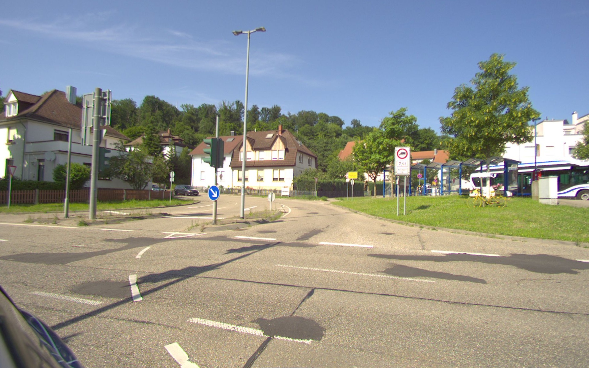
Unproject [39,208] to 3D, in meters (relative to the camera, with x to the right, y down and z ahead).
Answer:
(-17.37, 1.70, 21.19)

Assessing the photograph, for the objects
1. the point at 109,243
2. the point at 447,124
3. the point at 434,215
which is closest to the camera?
the point at 109,243

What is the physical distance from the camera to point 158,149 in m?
61.5

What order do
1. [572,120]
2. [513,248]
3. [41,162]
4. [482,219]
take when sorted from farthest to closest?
[572,120] → [41,162] → [482,219] → [513,248]

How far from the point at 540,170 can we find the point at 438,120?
6959mm

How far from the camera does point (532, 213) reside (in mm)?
13834

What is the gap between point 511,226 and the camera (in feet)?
36.6

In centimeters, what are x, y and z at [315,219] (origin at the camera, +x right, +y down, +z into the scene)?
(147, 202, 1736)

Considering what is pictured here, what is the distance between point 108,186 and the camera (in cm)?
3056

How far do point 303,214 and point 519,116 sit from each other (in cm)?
1354

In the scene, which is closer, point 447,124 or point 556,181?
point 556,181

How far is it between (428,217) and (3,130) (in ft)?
127

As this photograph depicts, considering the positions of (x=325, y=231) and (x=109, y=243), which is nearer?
(x=109, y=243)

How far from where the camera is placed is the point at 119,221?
1497cm

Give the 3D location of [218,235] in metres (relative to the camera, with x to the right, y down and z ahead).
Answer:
(-2.52, 1.79, 10.83)

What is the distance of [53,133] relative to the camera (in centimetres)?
3034

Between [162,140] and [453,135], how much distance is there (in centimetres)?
7187

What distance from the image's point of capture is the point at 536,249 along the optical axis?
26.8ft

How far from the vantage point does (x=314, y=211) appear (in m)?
25.1

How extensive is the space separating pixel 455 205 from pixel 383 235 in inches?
391

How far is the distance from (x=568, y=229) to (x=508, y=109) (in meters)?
8.79

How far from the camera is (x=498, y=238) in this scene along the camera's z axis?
33.0ft

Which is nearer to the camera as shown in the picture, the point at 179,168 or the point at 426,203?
the point at 426,203
